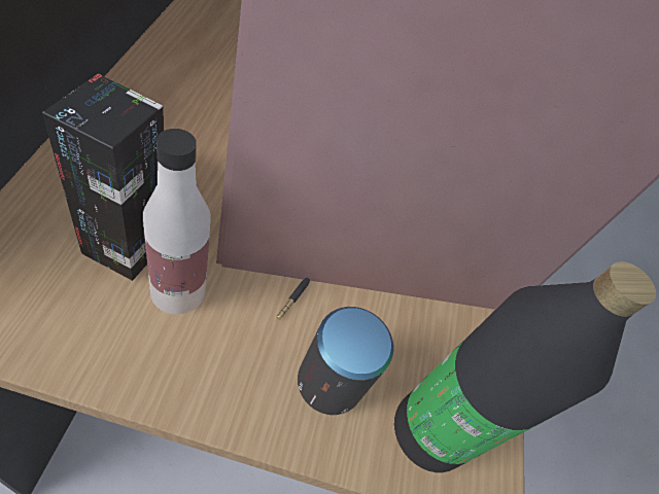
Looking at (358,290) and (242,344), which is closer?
(242,344)

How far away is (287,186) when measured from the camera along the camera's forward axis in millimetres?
491

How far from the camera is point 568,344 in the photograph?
0.33m

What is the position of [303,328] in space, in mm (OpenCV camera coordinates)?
(-30, 95, 585)

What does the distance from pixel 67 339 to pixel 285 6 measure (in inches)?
15.37

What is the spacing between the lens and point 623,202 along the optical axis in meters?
0.49

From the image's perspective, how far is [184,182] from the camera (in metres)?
0.41

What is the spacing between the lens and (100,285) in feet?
1.83

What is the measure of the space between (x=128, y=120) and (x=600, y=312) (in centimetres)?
38.6

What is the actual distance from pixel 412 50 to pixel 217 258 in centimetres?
34.0

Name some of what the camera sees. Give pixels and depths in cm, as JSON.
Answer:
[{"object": "box", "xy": [107, 168], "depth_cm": 43.0}, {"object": "bottle", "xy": [176, 226], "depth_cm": 44.2}, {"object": "plug", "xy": [293, 296], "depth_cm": 59.6}]

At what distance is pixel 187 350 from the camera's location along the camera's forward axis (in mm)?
539

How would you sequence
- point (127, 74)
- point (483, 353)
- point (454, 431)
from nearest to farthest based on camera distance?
point (483, 353) → point (454, 431) → point (127, 74)

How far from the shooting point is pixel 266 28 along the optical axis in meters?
0.36

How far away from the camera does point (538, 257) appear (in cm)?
57.0

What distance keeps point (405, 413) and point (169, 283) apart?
0.896 ft

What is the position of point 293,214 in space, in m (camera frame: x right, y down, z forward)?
(-0.037, -0.034, 0.524)

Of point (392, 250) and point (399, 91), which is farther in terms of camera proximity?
point (392, 250)
